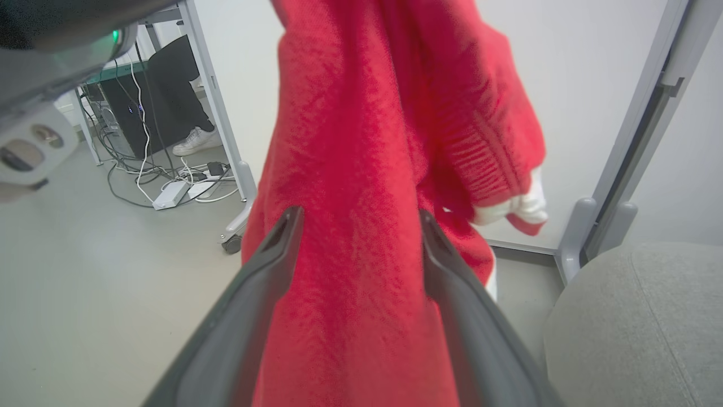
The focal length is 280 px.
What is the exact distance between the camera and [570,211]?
640 millimetres

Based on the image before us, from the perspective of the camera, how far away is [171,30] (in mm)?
1565

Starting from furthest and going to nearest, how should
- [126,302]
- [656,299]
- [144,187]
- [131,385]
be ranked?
1. [144,187]
2. [126,302]
3. [131,385]
4. [656,299]

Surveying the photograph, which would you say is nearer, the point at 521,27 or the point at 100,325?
the point at 521,27

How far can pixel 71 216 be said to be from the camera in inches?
45.40

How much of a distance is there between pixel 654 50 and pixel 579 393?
1.834 ft

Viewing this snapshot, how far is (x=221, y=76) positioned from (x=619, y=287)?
943mm

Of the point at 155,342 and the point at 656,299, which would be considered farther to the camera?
the point at 155,342

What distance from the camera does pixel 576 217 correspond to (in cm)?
63.7

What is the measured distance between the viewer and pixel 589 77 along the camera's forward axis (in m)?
0.490

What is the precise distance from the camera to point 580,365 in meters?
0.336

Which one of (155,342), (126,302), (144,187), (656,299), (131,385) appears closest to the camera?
(656,299)

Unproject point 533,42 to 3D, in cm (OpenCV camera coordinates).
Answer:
(32.0, -29.2, 49.2)

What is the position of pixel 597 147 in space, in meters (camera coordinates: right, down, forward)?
(0.488, -0.111, 0.548)

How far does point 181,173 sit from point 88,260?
1.883ft

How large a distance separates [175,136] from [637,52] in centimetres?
193.7

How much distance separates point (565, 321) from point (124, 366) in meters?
0.892

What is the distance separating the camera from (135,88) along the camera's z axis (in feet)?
4.495

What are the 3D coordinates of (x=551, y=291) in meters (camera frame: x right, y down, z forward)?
(0.493, 0.231, 0.692)

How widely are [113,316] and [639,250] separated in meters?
1.128

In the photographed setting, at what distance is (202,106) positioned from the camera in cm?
165.7

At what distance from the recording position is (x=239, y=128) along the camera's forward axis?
2.747 ft
